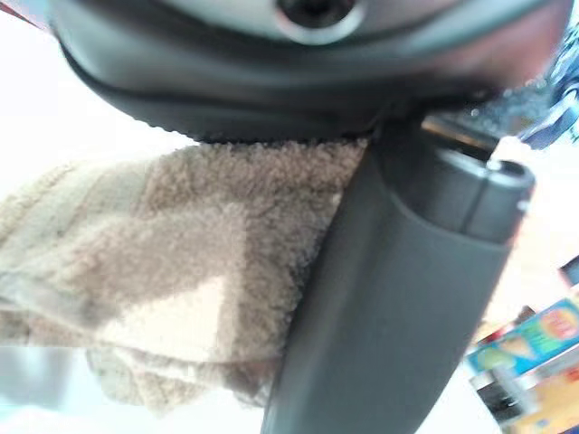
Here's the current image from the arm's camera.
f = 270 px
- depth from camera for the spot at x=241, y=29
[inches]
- 1.8 inches.
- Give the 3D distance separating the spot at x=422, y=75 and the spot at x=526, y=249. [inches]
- 2.6 inches.
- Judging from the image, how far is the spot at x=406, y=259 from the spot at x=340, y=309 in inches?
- 0.9 inches.
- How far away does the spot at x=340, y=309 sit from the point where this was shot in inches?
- 2.8 inches.
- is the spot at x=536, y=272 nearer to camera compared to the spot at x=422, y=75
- Nope.
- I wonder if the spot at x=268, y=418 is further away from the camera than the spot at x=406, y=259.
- Yep.
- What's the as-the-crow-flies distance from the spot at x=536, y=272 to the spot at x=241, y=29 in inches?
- 4.1 inches.
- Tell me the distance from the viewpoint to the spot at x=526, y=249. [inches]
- 3.2 inches.
